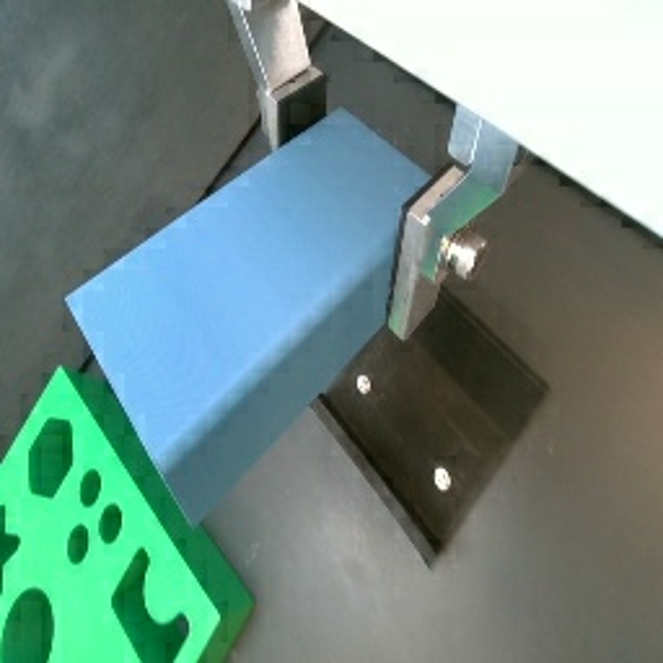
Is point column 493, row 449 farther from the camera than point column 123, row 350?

yes

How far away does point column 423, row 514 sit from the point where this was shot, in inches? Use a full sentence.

Point column 423, row 514 appears at a camera distance of 10.9 inches.

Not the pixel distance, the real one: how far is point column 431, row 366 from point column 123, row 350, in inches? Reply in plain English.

Straight-line distance, point column 431, row 366 to point column 123, row 350: 9.4 inches.

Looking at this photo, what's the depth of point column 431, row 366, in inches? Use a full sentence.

Point column 431, row 366 appears at a camera distance of 11.8 inches.

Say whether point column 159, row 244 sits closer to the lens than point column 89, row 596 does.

yes

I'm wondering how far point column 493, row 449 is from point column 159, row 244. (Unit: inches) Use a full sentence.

Taking depth into account, point column 159, row 244 and point column 493, row 449 are 9.4 inches apart.

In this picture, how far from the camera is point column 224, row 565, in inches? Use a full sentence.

The z-distance from the camera to point column 224, row 565 is 12.3 inches.

